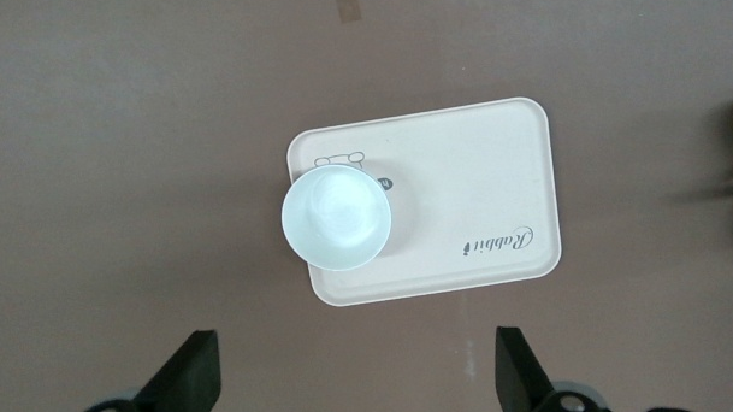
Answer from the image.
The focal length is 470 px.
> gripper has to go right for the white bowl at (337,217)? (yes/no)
no
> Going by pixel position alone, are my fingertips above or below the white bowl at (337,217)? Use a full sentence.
In the image, the fingertips are below the white bowl at (337,217).
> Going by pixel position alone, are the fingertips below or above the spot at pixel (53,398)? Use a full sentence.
The fingertips appear above the spot at pixel (53,398) in the frame.
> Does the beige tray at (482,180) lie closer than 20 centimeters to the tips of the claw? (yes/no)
no
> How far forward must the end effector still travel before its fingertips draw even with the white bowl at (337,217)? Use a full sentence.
For the fingertips to be even with the white bowl at (337,217), the arm must advance 37.9 centimeters.
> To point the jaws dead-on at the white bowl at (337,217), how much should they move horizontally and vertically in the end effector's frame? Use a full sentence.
In gripper coordinates, pointing the fingers straight at the white bowl at (337,217) calls for a shift of 5.0 centimeters to the left and 3.7 centimeters down.
